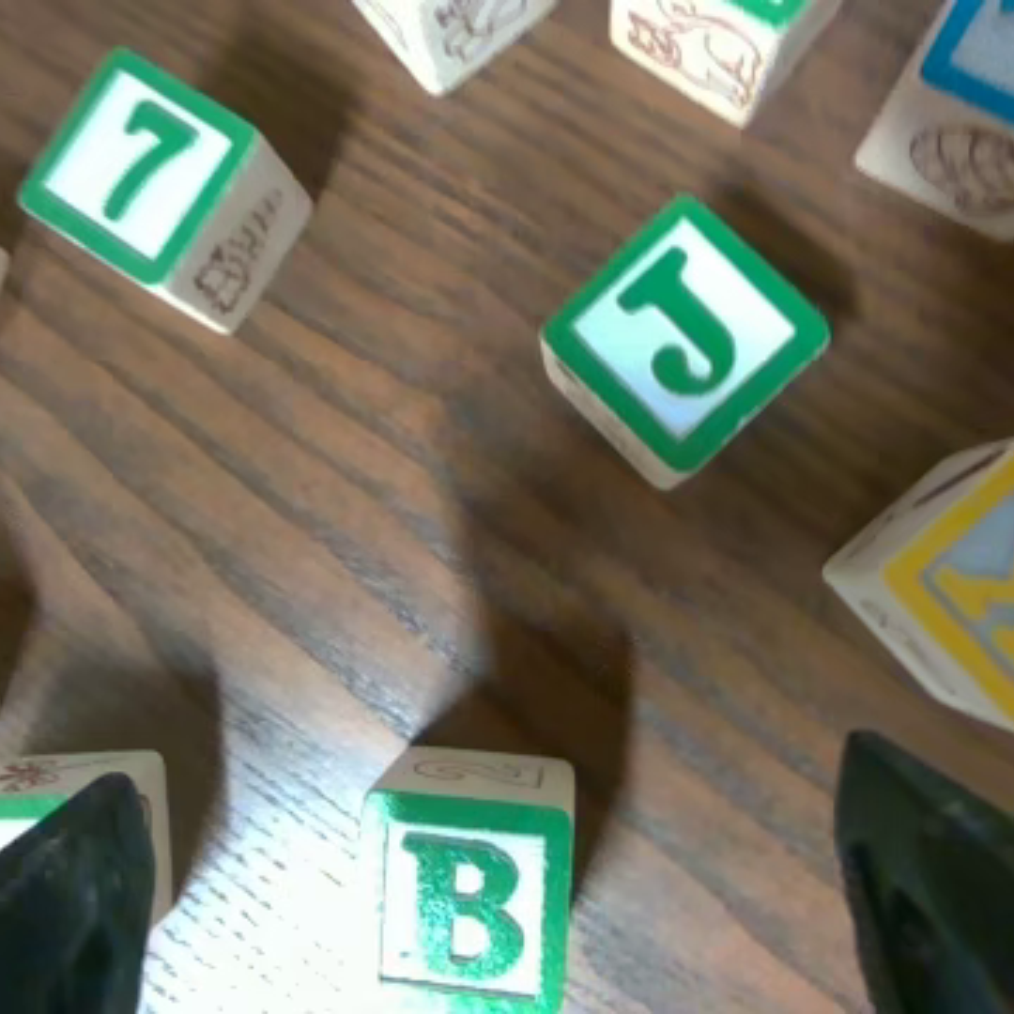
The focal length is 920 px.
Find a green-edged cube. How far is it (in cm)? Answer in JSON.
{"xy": [688, 333], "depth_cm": 12.9}
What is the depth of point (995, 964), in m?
0.07
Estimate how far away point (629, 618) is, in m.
0.16
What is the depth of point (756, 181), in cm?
15.8
